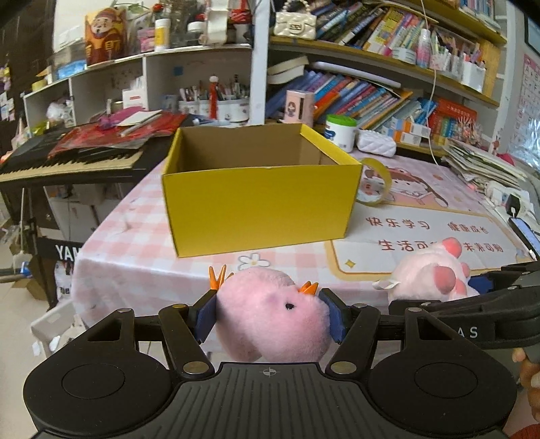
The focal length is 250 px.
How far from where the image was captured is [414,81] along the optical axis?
0.71 m

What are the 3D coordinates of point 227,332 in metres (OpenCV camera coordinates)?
(-0.022, 0.051, 0.121)

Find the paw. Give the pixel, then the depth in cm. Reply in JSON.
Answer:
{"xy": [435, 275], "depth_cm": 15.0}

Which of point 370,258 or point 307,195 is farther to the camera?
point 370,258

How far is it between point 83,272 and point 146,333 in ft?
1.05

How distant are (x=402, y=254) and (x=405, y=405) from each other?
1.123 ft

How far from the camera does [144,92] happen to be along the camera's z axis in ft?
2.34

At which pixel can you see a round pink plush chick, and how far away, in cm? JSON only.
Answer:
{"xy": [271, 320], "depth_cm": 11.3}

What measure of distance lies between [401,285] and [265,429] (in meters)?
0.17

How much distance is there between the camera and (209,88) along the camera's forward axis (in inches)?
34.89

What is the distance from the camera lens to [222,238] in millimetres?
305

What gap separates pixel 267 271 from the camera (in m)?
0.14

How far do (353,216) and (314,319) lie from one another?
0.33 meters

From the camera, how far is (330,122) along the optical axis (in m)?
0.65

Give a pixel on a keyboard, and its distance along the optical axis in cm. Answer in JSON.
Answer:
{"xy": [68, 162], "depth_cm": 54.9}

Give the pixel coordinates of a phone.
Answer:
[525, 232]

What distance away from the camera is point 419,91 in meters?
0.74

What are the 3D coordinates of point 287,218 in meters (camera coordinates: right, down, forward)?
(0.021, -0.018, 0.311)

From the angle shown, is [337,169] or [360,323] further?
[337,169]

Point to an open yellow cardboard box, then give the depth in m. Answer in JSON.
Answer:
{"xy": [260, 199], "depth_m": 0.283}

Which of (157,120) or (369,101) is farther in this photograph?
(369,101)

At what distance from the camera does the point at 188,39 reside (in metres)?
0.65
